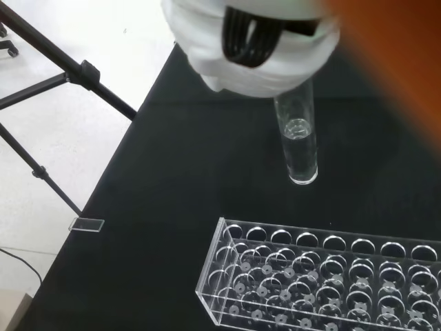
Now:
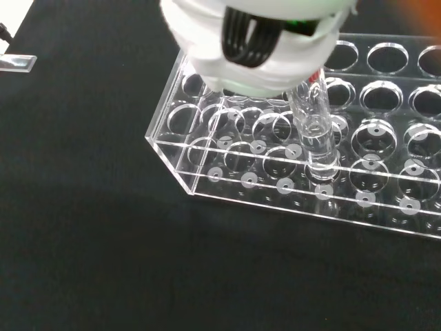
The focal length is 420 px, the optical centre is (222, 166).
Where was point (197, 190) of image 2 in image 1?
[221, 322]
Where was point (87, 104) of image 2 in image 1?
[142, 257]
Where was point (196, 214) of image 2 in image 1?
out of view
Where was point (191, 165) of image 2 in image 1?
[218, 305]
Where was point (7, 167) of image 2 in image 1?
[84, 304]
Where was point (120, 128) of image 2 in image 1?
[166, 276]
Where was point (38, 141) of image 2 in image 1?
[107, 285]
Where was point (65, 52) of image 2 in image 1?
[124, 217]
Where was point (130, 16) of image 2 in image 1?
[171, 193]
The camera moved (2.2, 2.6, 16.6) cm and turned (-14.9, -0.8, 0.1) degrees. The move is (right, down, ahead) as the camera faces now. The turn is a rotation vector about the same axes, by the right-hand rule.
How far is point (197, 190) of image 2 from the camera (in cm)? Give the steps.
In image 1: (221, 322)
Lens distortion: small
Corrected for the turn = (221, 322) rotated by (14.9, 0.8, -0.1) degrees = (227, 206)
Disparity in x = 227 − 197 = 30 px
Pixels from centre = 227 − 222 = 5 px
Depth = (focal length × move right − pixels from centre × move ahead) ÷ disparity = (420 × 2.2 − 5 × 16.6) ÷ 30 = (924 − 83) ÷ 30 = 841 ÷ 30 = 28.0 cm
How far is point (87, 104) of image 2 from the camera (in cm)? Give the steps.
In image 1: (142, 257)
Lens distortion: small
Corrected for the turn = (142, 257) rotated by (14.9, 0.8, -0.1) degrees = (150, 146)
Disparity in x = 150 − 87 = 63 px
Pixels from centre = 150 − 222 = -72 px
Depth = (focal length × move right − pixels from centre × move ahead) ÷ disparity = (420 × 2.2 − (-72) × 16.6) ÷ 63 = (924 − (-1195.2)) ÷ 63 = 2119.2 ÷ 63 = 33.6 cm
